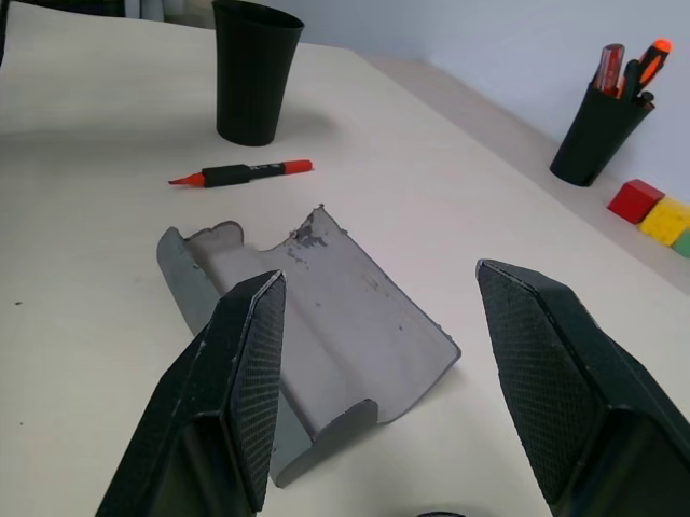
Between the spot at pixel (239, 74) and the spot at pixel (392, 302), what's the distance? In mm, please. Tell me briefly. Going straight from the spot at pixel (239, 74) to the spot at pixel (392, 302) covers 259 mm.
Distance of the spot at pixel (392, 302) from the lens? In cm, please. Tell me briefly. From the viewpoint of this photo, the spot at pixel (392, 302) is 26.0 cm away.
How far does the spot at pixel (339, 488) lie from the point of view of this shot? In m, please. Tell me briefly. From the viewpoint of this photo, the spot at pixel (339, 488) is 0.195 m away.
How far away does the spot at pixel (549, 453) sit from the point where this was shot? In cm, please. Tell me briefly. The spot at pixel (549, 453) has a depth from the camera of 7.0 cm.
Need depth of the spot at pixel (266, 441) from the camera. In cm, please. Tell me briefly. From the lens, the spot at pixel (266, 441) is about 7.8 cm away.
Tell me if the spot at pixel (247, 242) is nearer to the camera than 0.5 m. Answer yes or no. Yes.
